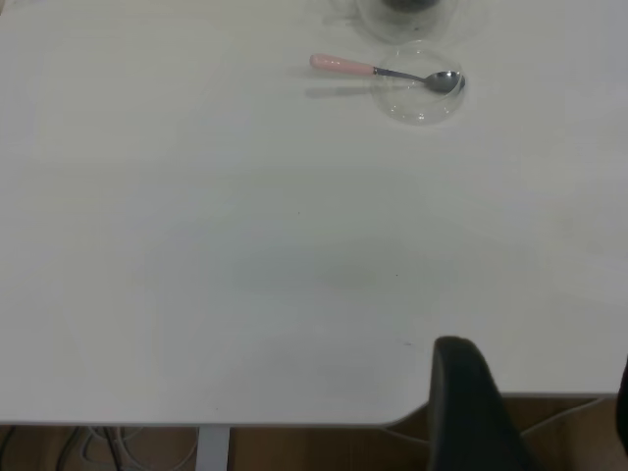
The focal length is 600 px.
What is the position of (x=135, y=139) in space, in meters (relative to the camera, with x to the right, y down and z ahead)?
(-0.172, -0.096, 0.564)

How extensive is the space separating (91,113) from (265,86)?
167 mm

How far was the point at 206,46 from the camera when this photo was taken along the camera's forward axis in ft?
2.005

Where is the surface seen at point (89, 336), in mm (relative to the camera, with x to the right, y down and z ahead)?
(-185, 75, 485)

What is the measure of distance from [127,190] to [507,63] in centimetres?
38.1

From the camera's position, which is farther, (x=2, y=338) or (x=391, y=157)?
(x=391, y=157)

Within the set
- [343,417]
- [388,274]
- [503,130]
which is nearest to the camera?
[343,417]

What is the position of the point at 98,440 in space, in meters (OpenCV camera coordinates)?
(-0.439, 0.392, 1.202)

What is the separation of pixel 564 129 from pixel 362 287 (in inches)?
9.54

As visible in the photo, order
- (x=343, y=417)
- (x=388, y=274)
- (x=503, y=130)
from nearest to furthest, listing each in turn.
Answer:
(x=343, y=417) → (x=388, y=274) → (x=503, y=130)

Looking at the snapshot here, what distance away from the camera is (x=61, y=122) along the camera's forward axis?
1.885 feet

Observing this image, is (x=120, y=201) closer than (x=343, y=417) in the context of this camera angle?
No

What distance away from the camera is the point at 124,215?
53.0 cm

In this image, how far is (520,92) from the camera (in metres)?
0.573

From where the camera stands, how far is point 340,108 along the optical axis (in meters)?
0.574

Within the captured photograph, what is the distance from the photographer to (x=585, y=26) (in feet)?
1.986

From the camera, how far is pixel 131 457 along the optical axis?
3.879ft

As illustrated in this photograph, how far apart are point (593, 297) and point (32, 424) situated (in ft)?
1.464

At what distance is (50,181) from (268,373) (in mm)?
269

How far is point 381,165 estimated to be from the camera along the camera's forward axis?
0.546 metres

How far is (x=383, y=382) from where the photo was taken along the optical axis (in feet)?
1.516

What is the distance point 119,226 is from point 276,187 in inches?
5.53
